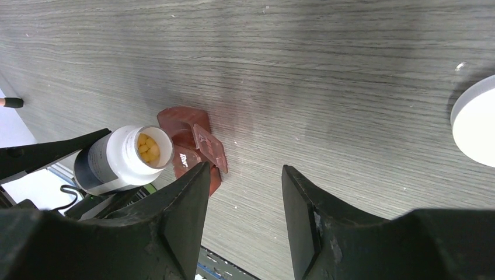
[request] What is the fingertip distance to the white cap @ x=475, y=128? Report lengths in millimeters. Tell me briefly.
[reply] From the fingertips, the distance to the white cap @ x=475, y=128 comes to 109 millimeters.
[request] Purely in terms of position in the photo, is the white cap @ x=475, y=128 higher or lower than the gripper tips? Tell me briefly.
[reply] The white cap @ x=475, y=128 is higher in the photo.
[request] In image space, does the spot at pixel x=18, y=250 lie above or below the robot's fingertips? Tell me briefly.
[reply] In the image, the spot at pixel x=18, y=250 is below the robot's fingertips.
